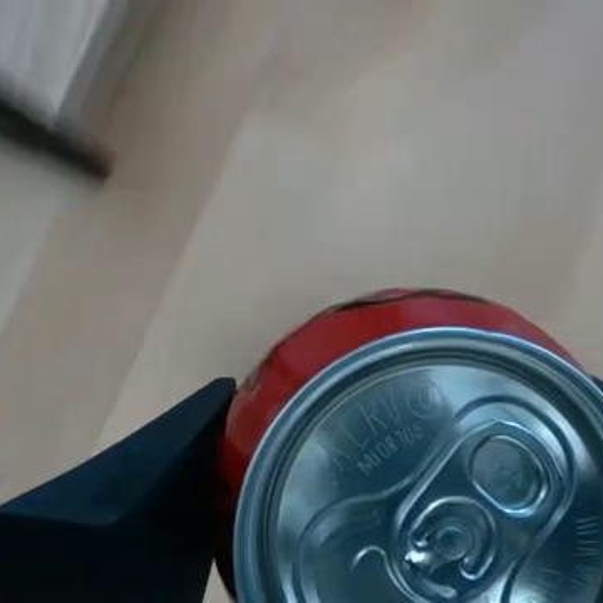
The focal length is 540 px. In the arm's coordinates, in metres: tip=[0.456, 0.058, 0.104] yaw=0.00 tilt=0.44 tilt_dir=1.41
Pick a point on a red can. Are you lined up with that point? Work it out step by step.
Red can: at (371, 325)
Spot straight below the gripper: (386, 401)
Offset right in the picture ~ -0.007 m
Offset up in the picture ~ 0.014 m
Picture right, in the arm's axes = (cos(yaw), sin(yaw)) = (cos(0.00), sin(0.00)) = (1.000, 0.000)
Picture up, in the arm's axes = (-sin(yaw), cos(yaw)) = (0.000, 1.000)
Move = offset right * picture right + offset up * picture up = -0.007 * (1.000, 0.000) + 0.014 * (0.000, 1.000) = (-0.007, 0.014) m
Goal = tip + move = (0.456, 0.058) + (-0.007, 0.014) = (0.449, 0.072) m
Length of the move = sqrt((-0.007)**2 + 0.014**2) = 0.016 m
Lined up (within 0.02 m)? 0.016 < 0.02, so yes
